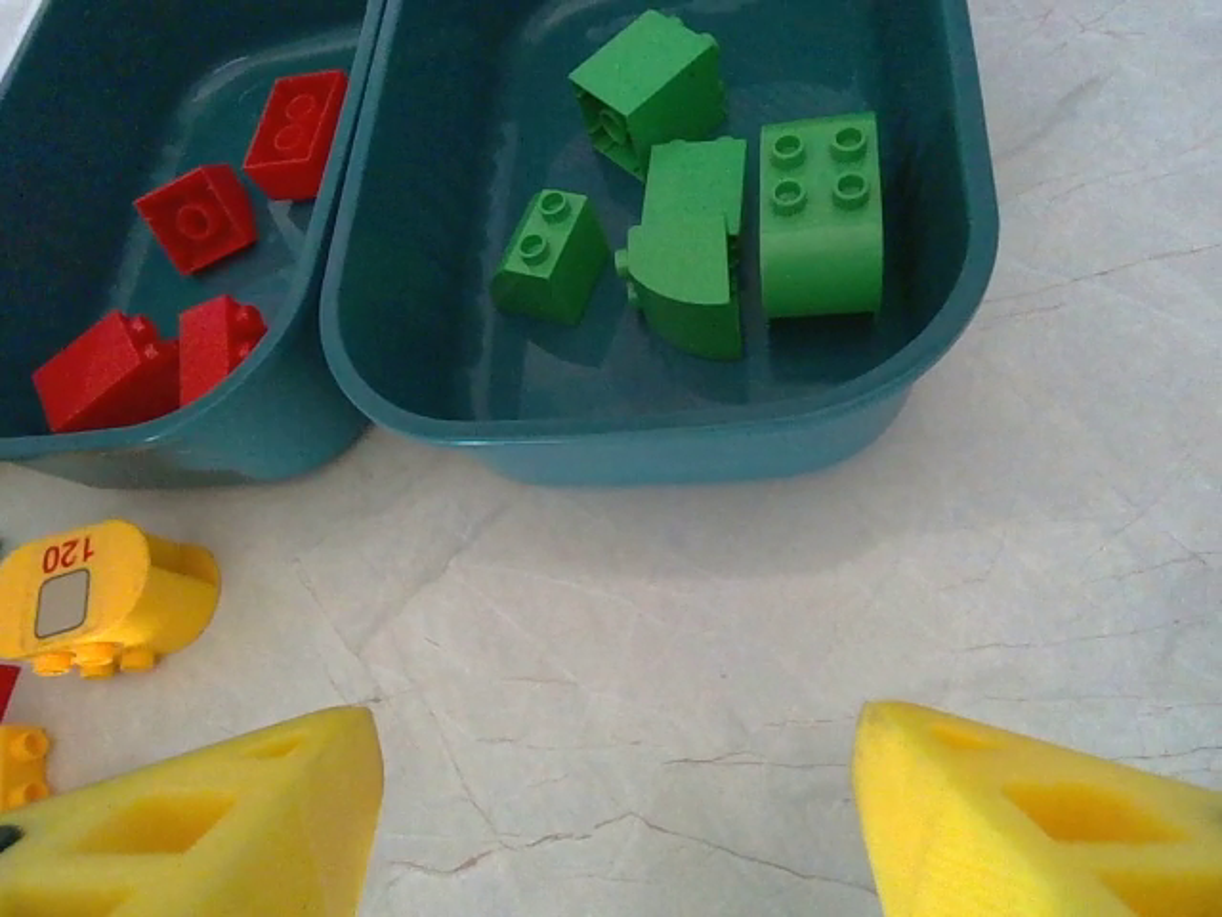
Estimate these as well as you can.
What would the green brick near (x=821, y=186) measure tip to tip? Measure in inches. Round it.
2 in.
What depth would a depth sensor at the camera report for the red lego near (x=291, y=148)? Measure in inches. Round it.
11 in.
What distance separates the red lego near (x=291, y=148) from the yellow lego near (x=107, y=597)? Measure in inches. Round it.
7 in.
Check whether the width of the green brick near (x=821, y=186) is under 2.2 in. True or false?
True.
